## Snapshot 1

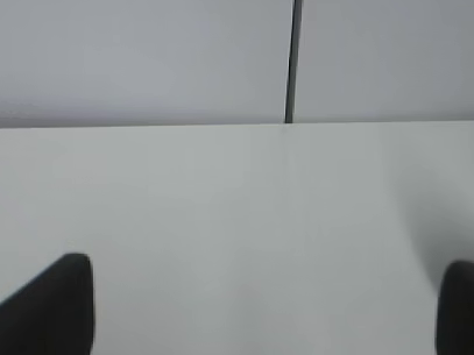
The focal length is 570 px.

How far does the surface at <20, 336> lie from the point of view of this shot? 9.0 centimeters
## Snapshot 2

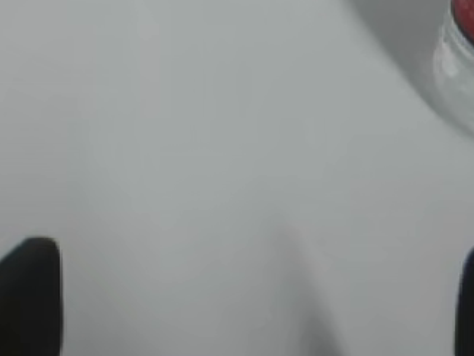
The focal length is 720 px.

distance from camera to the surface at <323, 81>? 25.1 centimeters
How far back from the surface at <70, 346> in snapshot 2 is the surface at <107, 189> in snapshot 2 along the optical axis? 3.4 centimeters
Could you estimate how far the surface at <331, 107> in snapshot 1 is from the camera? 56.9 centimeters
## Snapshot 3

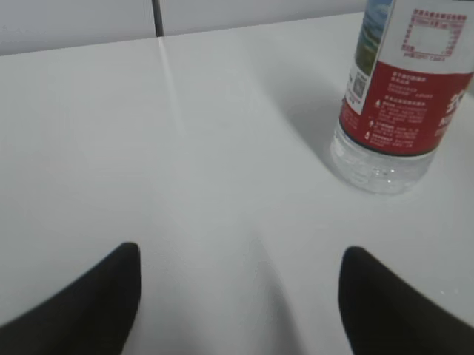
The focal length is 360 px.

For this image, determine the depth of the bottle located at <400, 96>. 18.2 centimeters
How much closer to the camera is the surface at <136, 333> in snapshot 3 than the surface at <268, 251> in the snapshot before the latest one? 4.1 centimeters
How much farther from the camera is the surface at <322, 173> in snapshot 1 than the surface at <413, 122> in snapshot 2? 25.3 centimeters
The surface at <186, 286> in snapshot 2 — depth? 19.1 centimeters
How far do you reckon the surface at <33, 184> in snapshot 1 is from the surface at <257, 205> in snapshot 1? 17.9 centimeters
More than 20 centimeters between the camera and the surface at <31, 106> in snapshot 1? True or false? True
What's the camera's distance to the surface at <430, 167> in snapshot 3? 24.9 centimeters
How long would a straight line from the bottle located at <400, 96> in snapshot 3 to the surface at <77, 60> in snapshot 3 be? 30.8 centimeters
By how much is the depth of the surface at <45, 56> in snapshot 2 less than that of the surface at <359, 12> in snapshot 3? 22.5 centimeters
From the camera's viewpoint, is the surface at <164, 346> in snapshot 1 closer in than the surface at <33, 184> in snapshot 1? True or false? True
